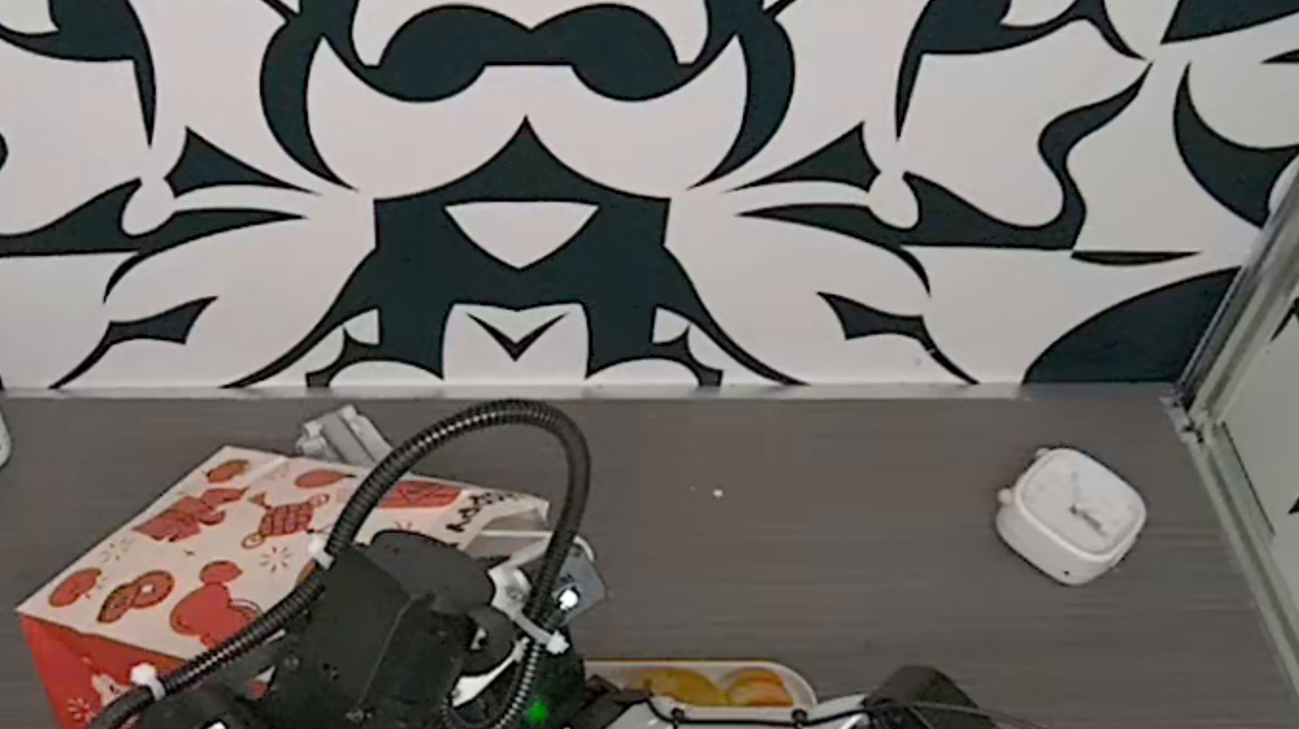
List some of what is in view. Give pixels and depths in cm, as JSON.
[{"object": "white round timer", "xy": [1070, 514], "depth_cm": 111.0}]
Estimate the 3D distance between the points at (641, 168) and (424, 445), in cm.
62.6
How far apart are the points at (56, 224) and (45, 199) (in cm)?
2.2
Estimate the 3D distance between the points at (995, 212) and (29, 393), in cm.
81.9
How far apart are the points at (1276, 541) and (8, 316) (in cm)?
106.4
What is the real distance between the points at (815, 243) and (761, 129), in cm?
12.5
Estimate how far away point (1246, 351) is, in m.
1.207
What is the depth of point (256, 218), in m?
1.144
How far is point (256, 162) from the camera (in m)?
1.110
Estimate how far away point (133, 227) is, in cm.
115.1
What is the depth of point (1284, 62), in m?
1.034
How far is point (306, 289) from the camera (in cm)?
118.9
